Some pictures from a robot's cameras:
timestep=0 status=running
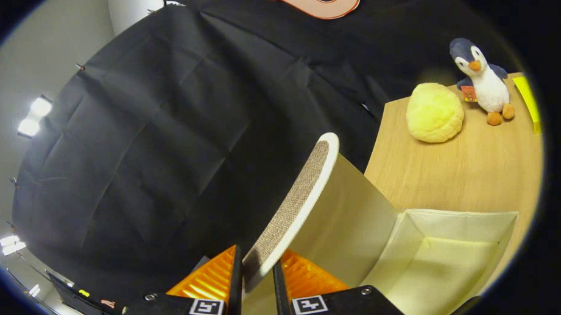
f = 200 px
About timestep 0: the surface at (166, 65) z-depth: 0.721 m.
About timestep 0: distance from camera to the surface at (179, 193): 0.738 m.
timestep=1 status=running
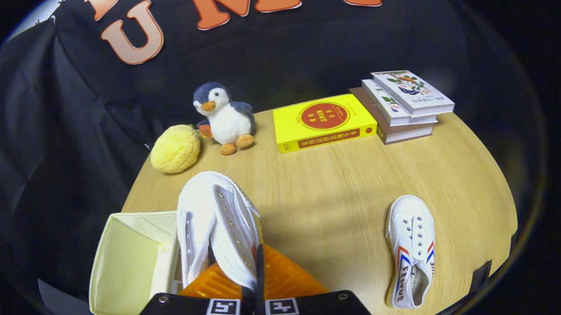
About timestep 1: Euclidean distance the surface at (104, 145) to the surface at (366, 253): 1.174 m.
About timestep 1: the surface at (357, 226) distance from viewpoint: 0.333 m.
